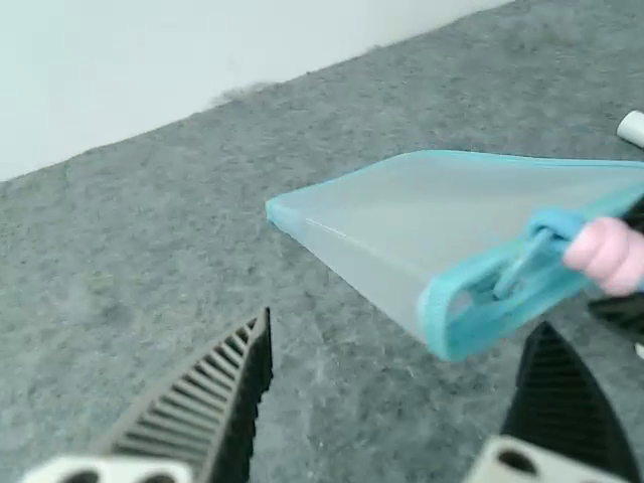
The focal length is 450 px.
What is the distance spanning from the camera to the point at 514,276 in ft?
0.469

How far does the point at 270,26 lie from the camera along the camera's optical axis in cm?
43.6

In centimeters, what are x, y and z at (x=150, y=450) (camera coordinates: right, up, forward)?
(-2.9, -3.5, 7.8)

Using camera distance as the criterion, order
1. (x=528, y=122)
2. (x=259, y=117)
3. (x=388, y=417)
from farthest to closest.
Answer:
(x=259, y=117), (x=528, y=122), (x=388, y=417)

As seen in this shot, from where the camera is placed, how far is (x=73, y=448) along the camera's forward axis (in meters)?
0.255

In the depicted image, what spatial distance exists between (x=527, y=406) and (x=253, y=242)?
0.881ft

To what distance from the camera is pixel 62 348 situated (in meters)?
0.304

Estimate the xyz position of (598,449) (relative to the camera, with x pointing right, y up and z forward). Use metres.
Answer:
(0.045, -0.033, 0.073)

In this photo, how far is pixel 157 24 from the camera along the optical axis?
1.324 feet

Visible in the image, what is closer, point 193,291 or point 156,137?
point 193,291

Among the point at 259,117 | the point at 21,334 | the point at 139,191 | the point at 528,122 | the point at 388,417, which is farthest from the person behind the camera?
the point at 259,117

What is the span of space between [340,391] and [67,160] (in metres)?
0.371

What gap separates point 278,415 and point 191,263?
13.7cm

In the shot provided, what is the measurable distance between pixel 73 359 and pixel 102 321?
2.9cm

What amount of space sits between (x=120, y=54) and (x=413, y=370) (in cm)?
36.8

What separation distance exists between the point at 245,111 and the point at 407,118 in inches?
6.40

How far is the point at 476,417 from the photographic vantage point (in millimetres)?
228

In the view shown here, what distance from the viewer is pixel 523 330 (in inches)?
9.99

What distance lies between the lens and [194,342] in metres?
0.288

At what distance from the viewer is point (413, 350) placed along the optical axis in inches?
10.13

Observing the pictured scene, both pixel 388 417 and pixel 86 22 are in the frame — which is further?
pixel 86 22

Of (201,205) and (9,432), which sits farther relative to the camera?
(201,205)

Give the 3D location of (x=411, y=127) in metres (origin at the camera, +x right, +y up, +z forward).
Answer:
(0.078, 0.098, 0.389)
